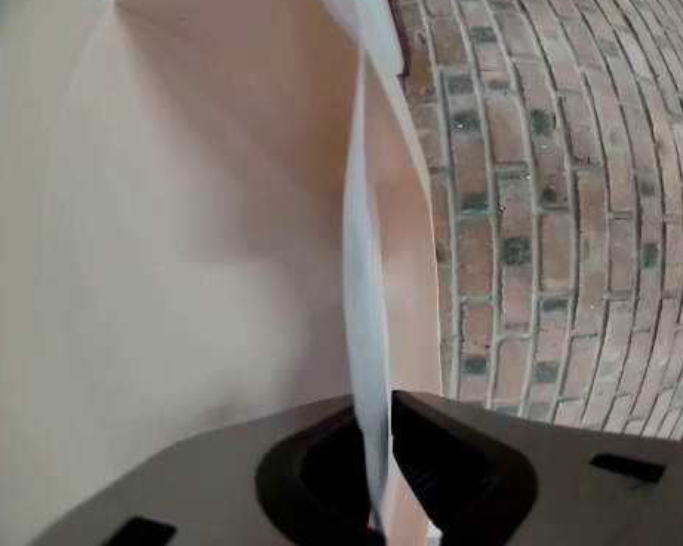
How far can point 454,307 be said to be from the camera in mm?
312

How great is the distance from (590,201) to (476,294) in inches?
9.13

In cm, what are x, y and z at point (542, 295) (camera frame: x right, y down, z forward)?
(29.3, 3.2, 24.6)

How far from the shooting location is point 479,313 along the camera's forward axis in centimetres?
29.4

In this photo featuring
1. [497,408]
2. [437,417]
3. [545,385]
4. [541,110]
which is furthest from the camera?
[497,408]

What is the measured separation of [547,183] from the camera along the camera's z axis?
226 millimetres

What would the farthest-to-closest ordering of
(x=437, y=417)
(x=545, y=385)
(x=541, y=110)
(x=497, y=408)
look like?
(x=497, y=408) > (x=545, y=385) > (x=541, y=110) > (x=437, y=417)

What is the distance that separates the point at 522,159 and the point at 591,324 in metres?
0.28

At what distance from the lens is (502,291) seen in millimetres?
275

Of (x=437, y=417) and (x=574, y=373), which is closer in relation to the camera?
(x=437, y=417)

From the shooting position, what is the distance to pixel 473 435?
5.6 centimetres

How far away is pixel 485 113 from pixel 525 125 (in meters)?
0.06

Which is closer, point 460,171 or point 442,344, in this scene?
point 460,171

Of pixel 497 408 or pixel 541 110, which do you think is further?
pixel 497 408

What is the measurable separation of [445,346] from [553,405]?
0.777ft

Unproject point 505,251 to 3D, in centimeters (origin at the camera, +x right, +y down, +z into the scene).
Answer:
(23.4, -3.4, 26.7)

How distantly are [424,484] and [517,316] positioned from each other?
30.4 cm

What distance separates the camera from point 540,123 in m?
0.22

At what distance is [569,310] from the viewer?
0.23m

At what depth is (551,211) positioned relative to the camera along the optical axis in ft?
0.75

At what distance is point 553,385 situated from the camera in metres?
0.24

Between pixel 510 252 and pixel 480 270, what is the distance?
5.2 cm

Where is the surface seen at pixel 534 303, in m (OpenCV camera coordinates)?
(0.282, 0.044, 0.253)
